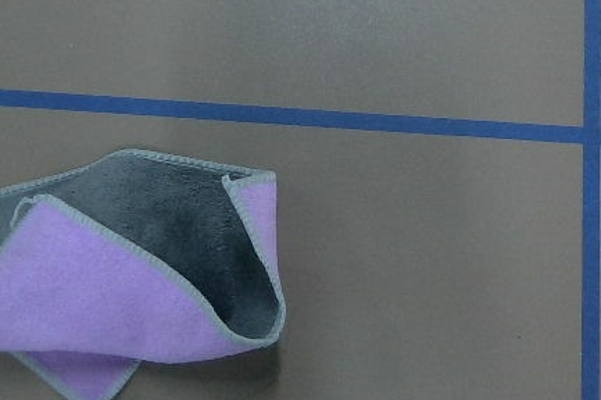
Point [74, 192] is 1.0 inches above the table.
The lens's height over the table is 14.6 inches.
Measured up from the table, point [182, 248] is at 0.9 inches.
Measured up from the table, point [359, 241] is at 0.0 inches.
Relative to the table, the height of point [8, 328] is 1.5 inches.
